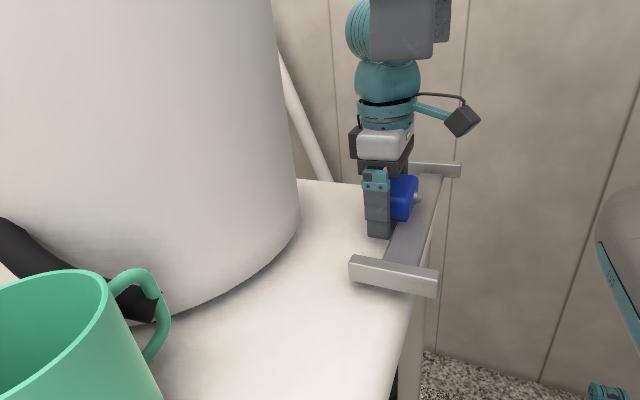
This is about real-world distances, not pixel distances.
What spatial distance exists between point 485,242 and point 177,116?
832mm

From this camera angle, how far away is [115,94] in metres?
0.24

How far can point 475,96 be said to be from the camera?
715 millimetres

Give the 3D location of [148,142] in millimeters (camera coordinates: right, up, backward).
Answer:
(-135, 45, -259)

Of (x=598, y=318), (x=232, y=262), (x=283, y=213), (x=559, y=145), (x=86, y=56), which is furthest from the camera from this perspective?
(x=598, y=318)

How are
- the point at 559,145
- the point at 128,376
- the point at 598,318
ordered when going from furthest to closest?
the point at 598,318
the point at 559,145
the point at 128,376

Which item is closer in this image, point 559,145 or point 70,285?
point 70,285

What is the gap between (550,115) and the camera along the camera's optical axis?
0.68m

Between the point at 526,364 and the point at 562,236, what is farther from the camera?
the point at 526,364

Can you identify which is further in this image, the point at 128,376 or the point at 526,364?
the point at 526,364

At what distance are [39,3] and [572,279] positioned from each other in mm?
1054

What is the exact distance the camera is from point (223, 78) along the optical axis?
0.28 metres

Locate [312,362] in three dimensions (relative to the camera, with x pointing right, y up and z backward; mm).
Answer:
(-6, -137, -276)

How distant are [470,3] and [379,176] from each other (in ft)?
1.66

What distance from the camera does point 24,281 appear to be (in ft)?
0.71

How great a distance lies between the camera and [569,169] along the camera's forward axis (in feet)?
2.31

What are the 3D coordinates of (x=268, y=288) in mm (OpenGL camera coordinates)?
(-57, -97, -361)

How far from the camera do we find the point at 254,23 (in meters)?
0.31

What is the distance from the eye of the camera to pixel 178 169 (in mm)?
278

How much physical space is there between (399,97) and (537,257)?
70.6 cm

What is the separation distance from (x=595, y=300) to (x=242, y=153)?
3.123 feet

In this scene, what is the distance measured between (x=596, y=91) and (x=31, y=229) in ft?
2.86

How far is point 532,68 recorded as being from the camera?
25.63 inches
